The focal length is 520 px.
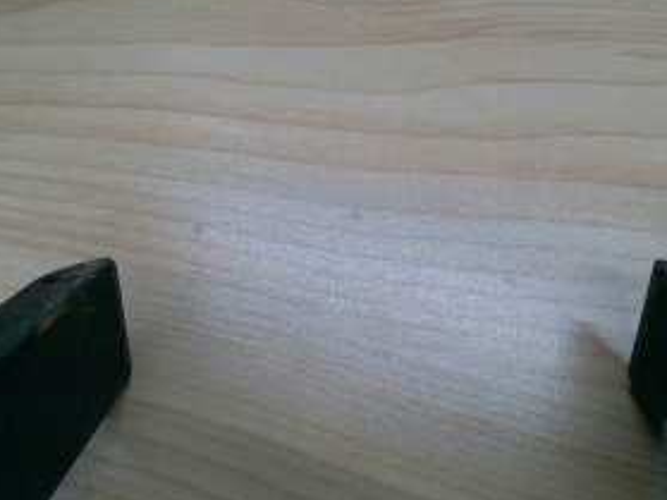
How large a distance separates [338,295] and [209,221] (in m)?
0.032

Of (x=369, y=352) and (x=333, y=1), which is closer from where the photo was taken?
(x=369, y=352)

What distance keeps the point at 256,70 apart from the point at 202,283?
0.057 metres

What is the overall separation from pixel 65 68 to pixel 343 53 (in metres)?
0.069

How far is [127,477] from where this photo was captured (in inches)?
3.45

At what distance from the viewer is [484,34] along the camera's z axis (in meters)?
0.136

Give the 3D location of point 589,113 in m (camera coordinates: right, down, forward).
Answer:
(0.061, -0.033, 0.124)

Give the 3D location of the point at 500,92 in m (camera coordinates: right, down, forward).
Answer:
(0.041, -0.038, 0.127)

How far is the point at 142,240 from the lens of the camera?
108 millimetres

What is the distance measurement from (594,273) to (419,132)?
0.049 m

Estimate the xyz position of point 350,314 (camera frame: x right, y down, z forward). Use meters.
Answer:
(0.003, 0.013, 0.101)

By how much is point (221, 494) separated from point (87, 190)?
0.070 meters

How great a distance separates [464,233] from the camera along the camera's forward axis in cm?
11.0

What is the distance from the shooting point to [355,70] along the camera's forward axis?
5.10 inches

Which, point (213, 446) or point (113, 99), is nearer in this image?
point (213, 446)

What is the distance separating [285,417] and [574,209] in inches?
2.96

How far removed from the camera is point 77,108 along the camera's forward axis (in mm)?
123

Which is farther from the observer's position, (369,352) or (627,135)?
(627,135)

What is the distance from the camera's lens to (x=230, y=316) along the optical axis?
0.101 m

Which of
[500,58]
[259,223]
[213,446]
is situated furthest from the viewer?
[500,58]

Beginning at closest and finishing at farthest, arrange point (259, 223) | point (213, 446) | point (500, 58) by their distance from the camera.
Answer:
point (213, 446) → point (259, 223) → point (500, 58)

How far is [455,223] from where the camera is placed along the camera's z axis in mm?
111

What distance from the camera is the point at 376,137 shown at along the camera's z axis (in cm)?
12.0
